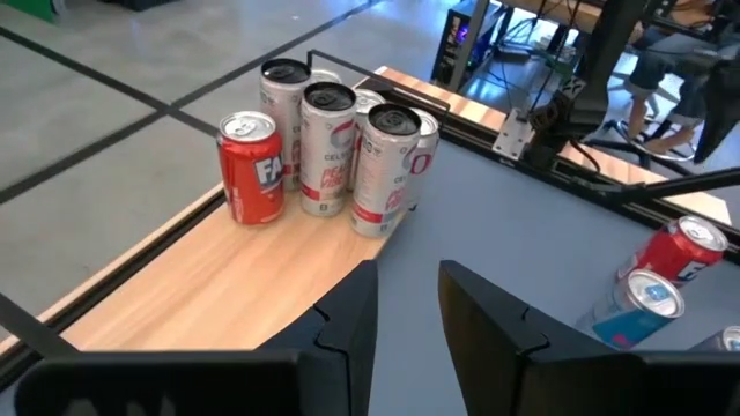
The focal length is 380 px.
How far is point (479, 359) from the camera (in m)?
0.075
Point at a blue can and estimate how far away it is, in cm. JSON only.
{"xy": [641, 305], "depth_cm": 35.0}
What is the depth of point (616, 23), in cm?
52.4
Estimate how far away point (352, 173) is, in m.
0.473
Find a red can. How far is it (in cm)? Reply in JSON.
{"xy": [250, 142], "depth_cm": 38.4}
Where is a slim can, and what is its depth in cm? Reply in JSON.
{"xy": [327, 108], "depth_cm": 38.5}
